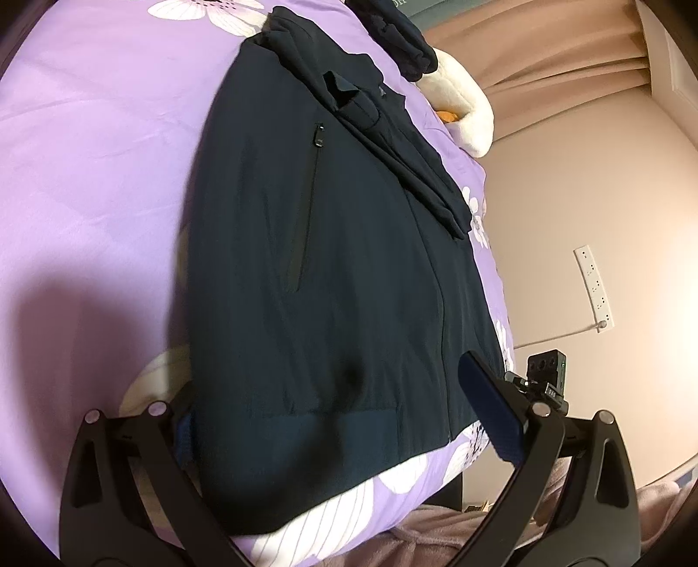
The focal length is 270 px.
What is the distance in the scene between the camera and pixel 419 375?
210 millimetres

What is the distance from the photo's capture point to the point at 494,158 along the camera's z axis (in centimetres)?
146.4

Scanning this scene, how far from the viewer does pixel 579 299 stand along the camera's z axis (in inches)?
35.79

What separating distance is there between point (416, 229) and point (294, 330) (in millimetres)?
220

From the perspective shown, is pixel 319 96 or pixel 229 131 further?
pixel 319 96

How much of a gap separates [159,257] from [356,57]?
0.573 metres

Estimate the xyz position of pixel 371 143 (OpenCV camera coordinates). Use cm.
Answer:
(2.6, -15.9, 29.1)

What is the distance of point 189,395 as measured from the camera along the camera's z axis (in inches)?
2.97

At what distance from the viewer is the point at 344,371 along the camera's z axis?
146 millimetres

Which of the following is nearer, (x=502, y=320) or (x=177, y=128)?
(x=177, y=128)

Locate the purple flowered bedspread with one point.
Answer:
(96, 144)

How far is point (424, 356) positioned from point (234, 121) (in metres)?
0.234

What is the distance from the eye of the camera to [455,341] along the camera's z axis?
297 mm

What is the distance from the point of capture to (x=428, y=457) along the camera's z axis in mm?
195

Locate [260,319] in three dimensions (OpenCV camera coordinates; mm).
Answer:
(-40, 19, 114)

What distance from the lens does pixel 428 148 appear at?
47.0 centimetres

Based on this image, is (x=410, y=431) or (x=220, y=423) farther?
(x=410, y=431)

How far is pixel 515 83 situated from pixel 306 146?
1.683 m
